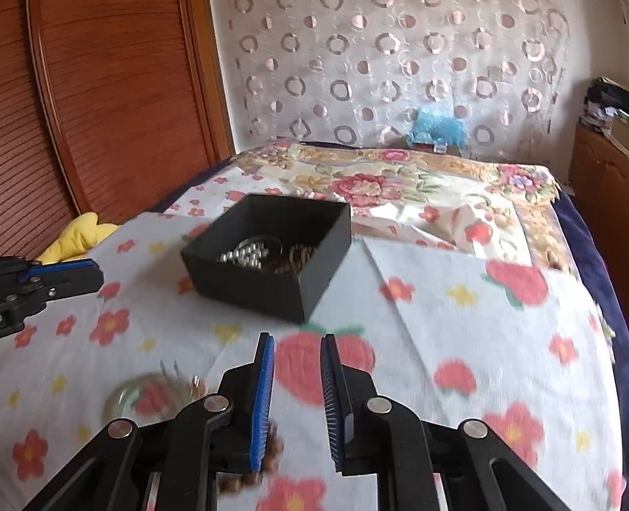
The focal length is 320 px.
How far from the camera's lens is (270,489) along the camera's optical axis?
0.514 ft

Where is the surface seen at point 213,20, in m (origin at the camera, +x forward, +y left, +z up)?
(1.764, 0.714, 1.762)

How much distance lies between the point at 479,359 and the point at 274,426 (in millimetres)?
167

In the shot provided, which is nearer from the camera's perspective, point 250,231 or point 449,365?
point 449,365

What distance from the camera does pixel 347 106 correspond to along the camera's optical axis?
194.1cm

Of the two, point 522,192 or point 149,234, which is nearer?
point 149,234

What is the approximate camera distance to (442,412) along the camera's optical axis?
0.19 m

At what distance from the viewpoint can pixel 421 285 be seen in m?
0.30

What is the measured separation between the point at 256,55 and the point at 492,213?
6.153ft

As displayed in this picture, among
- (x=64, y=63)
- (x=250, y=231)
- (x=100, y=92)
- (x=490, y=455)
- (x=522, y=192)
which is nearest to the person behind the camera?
(x=490, y=455)

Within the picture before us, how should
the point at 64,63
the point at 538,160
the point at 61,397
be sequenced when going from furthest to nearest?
1. the point at 538,160
2. the point at 64,63
3. the point at 61,397

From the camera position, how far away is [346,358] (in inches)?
9.41

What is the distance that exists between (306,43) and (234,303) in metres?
2.06

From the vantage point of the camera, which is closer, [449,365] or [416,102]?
[449,365]

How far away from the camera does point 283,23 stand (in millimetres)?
1690

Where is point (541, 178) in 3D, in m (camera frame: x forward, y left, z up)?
(1.026, -0.946, 0.326)

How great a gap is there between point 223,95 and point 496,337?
8.023 ft

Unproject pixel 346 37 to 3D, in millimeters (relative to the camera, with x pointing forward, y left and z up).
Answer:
(1648, -222, 1388)

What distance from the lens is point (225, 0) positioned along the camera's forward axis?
1.65 m

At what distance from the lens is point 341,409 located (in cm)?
7.7

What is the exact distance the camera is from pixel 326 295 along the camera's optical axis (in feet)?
0.98

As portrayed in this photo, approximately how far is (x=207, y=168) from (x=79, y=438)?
1348mm

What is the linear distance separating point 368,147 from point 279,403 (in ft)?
6.82
